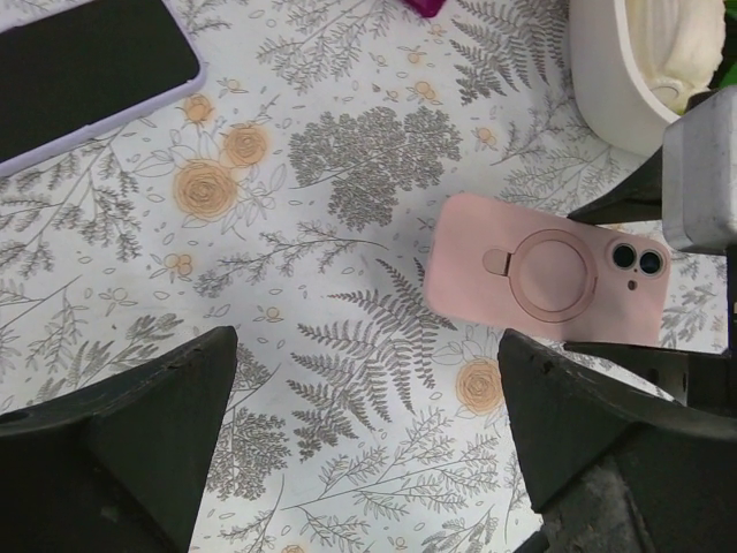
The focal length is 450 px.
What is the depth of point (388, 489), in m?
0.307
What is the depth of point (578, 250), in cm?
27.2
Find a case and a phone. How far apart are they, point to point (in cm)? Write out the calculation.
Case: pixel (62, 144), depth ≈ 27.2 cm
Phone: pixel (510, 265), depth ≈ 27.0 cm
Difference across the image ≈ 28.3 cm
Depth difference = 27.2 - 27.0 = 0.2 cm
Total distance = √(difference across the image² + depth difference²) = √(28.3² + 0.2²) = 28.3 cm
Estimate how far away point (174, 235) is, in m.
0.289
